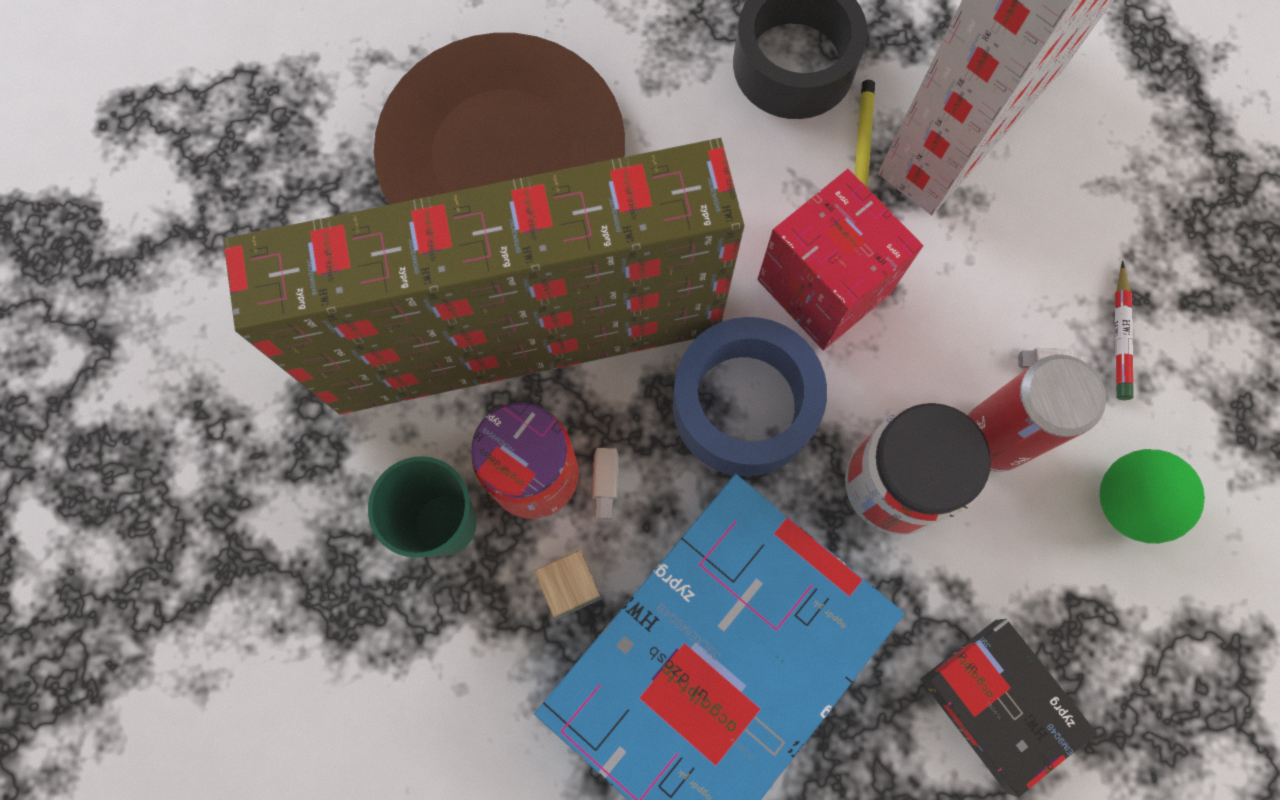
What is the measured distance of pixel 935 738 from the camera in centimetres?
71.6

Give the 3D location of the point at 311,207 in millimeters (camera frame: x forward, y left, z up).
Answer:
(815, 262, 153)

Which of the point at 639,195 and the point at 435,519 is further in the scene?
the point at 435,519

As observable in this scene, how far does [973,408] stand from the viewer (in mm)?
768

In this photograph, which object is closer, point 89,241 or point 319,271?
point 319,271

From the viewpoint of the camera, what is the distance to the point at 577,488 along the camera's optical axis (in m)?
0.759

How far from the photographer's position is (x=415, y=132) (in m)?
0.820

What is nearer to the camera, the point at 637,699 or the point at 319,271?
the point at 319,271

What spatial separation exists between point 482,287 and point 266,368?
0.903 feet

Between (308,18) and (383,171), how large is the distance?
0.554 ft

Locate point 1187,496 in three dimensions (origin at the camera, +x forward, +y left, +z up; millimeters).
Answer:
(691, -370, -65)

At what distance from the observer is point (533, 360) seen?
749 millimetres

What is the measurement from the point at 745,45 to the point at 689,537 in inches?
15.18

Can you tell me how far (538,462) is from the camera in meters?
0.660

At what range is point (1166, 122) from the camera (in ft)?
2.727

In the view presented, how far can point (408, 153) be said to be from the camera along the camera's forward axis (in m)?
0.814

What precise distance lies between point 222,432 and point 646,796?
16.12 inches
